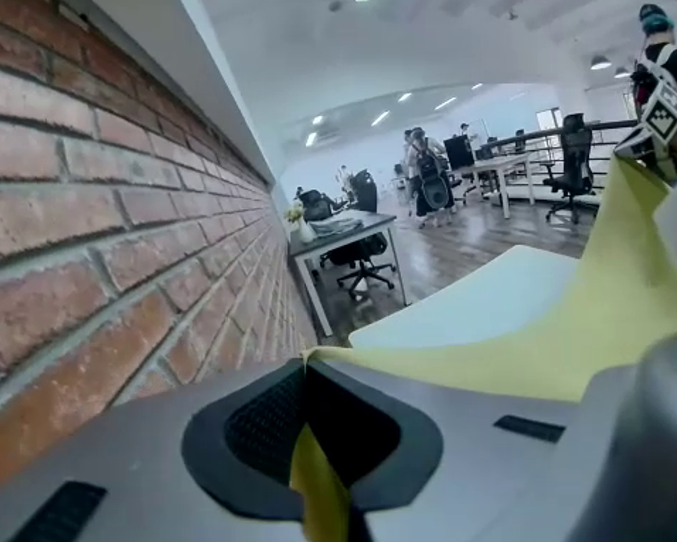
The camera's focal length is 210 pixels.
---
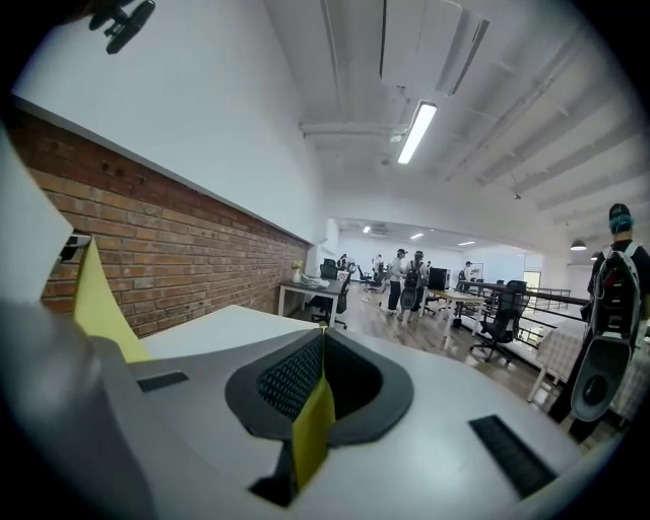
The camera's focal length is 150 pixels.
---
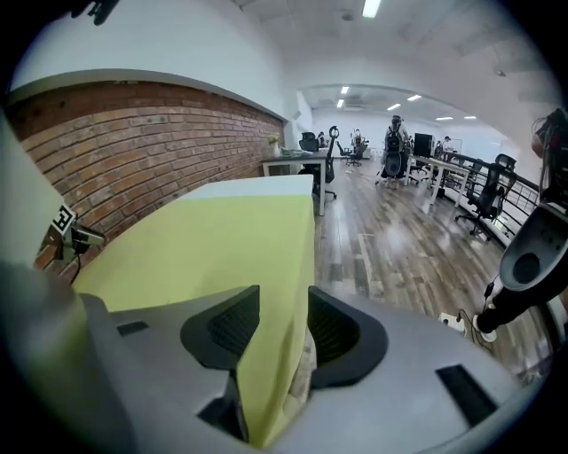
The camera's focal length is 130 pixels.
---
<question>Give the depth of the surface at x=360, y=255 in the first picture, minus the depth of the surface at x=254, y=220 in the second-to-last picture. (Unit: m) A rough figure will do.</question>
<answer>0.7</answer>
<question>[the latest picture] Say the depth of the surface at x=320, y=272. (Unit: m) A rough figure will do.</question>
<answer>1.0</answer>
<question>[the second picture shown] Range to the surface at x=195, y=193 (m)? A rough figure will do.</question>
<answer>0.7</answer>
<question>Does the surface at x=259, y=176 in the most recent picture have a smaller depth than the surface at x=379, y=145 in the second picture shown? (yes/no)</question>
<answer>yes</answer>
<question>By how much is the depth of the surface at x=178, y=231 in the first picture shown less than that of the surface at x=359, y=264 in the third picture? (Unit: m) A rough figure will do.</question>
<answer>0.7</answer>
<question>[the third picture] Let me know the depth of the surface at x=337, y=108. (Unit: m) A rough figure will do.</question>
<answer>4.3</answer>
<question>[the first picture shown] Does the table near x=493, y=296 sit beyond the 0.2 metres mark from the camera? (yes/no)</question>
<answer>yes</answer>
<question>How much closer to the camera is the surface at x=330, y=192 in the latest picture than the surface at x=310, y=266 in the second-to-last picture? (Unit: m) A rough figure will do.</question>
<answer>1.2</answer>
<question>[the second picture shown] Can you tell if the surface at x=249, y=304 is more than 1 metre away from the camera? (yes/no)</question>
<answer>yes</answer>
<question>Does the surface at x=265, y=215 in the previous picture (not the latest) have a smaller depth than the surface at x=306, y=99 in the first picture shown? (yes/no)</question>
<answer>yes</answer>
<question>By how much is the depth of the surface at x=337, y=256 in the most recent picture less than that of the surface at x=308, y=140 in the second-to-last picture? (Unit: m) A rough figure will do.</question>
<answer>0.9</answer>
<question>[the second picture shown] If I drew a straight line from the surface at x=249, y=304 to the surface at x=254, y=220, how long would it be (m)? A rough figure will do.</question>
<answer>0.8</answer>
